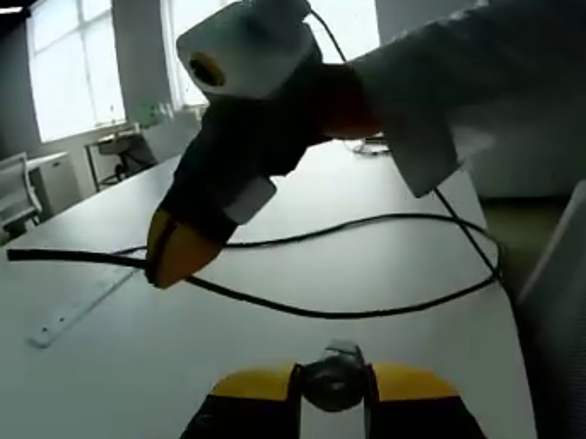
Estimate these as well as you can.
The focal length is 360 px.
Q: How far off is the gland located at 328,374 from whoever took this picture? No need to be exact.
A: 11 centimeters
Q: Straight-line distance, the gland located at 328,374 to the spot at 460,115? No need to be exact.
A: 20 centimeters
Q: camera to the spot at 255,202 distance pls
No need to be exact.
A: 22 centimeters
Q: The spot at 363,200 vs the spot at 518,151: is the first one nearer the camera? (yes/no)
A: yes
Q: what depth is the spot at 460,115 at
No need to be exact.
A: 22 centimeters
